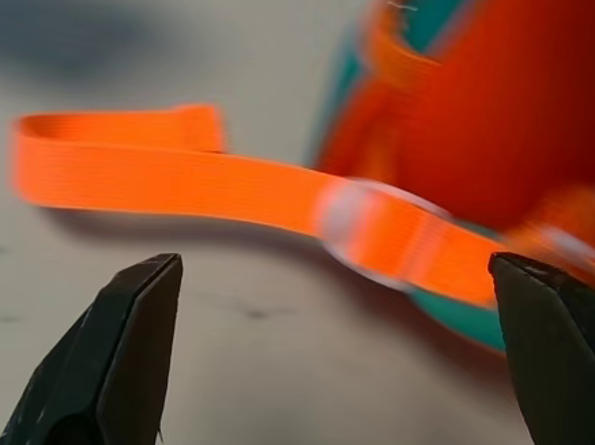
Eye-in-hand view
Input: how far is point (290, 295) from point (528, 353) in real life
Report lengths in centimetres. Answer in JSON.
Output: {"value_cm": 13.6}
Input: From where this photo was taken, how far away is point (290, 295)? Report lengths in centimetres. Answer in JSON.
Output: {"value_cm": 22.6}
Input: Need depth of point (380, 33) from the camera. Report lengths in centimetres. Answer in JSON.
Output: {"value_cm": 17.3}
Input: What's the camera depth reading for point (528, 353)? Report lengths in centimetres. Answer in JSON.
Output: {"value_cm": 9.9}
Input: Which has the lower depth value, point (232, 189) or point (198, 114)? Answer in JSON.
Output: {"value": "point (232, 189)"}
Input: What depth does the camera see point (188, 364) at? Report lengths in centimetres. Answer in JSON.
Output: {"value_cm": 20.1}
